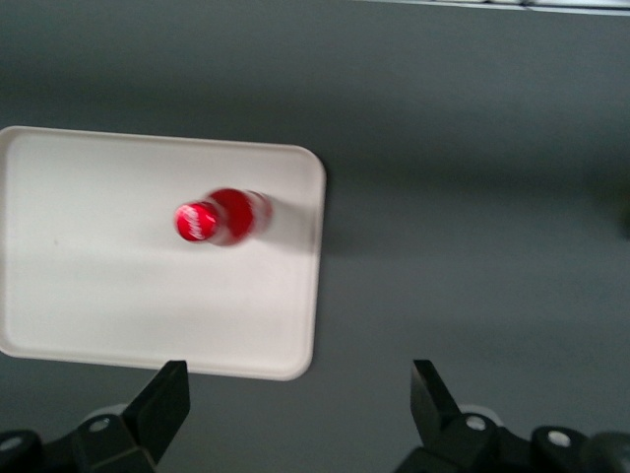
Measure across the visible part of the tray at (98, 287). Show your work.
Real size ≈ 27.2 cm
Edge pixels: (148, 368), (164, 138)
Size in pixels = √((164 - 148)² + (368 - 138)²) = 231 px
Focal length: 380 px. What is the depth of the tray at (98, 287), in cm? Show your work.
Distance = focal length · real size / size in pixels = 380 · 27.2 / 231 = 44.7 cm
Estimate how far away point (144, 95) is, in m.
0.43
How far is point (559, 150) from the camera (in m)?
0.43
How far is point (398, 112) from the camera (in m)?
0.43
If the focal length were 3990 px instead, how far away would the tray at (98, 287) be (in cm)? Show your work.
Distance = focal length · real size / size in pixels = 3990 · 27.2 / 231 = 469.8 cm
